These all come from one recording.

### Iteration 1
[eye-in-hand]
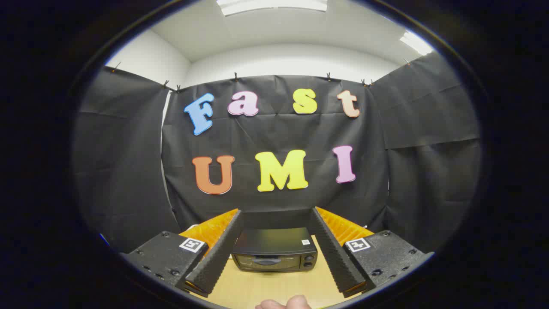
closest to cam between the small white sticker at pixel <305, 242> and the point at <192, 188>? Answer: The small white sticker at pixel <305, 242>
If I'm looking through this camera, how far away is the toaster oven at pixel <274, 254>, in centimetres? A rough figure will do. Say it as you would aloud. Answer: Thirty-nine centimetres
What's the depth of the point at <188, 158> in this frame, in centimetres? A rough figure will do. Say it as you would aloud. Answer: Eighty-five centimetres
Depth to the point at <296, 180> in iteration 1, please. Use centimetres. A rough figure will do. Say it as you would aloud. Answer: Ninety-three centimetres

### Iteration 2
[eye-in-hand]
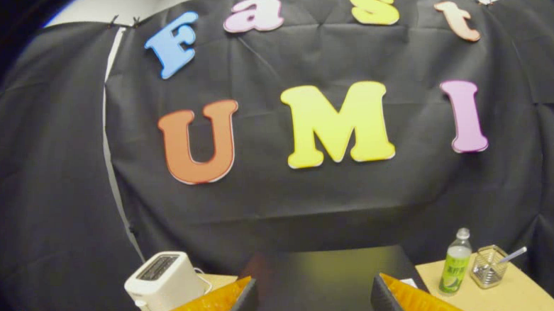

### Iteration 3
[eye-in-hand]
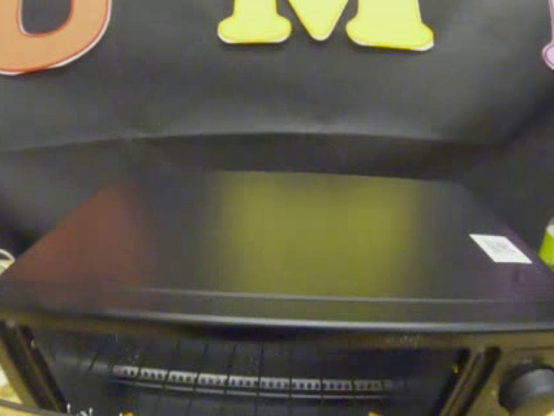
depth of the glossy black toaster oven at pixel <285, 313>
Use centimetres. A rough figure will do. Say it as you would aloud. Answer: Seventeen centimetres
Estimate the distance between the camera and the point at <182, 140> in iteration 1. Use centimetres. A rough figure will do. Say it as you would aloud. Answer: Eighty-five centimetres
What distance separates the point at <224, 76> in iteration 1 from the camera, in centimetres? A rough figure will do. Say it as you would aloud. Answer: Ninety-six centimetres

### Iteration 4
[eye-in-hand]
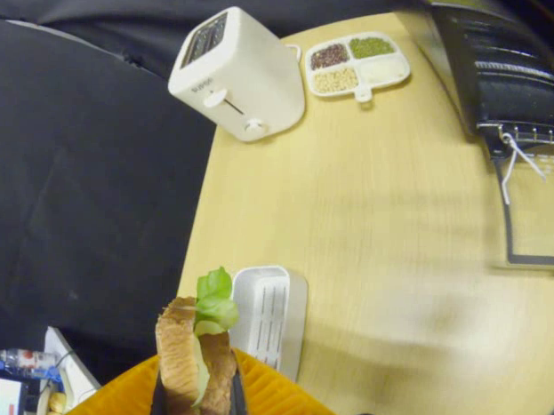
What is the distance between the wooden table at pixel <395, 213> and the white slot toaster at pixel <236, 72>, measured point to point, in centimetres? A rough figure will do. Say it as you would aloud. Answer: Twenty-six centimetres
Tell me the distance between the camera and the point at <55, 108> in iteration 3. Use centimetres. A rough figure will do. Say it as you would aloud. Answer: Sixty centimetres
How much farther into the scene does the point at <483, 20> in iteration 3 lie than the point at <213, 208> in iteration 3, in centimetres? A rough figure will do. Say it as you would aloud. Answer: Thirty-one centimetres
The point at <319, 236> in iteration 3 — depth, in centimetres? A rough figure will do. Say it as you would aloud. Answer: Twenty-four centimetres
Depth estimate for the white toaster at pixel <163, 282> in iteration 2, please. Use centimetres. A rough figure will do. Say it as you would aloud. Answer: Thirty-nine centimetres
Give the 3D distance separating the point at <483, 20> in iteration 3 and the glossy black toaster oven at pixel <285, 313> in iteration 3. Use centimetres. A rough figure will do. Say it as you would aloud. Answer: Seventy-one centimetres
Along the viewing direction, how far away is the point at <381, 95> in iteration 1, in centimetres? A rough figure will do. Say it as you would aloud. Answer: Ninety centimetres
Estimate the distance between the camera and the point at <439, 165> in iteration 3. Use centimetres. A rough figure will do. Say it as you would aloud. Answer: Sixty-six centimetres
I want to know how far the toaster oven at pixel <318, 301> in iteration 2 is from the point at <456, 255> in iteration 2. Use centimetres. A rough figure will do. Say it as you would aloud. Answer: Thirty-four centimetres
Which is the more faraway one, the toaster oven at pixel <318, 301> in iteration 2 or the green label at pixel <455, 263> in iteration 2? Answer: The green label
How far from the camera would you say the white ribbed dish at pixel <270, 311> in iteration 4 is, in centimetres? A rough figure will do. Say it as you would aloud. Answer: Thirty-four centimetres
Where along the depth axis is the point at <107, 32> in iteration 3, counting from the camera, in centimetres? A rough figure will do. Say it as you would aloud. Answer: Fifty-eight centimetres
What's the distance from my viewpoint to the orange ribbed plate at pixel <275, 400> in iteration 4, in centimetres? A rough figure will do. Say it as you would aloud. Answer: Nine centimetres
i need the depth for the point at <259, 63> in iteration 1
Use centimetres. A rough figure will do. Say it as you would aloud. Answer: One hundred seven centimetres
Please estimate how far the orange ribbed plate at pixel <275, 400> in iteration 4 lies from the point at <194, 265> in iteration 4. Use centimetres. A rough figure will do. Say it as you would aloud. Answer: Thirty-eight centimetres
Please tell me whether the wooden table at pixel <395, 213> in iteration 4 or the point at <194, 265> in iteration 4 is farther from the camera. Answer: The point at <194, 265> in iteration 4
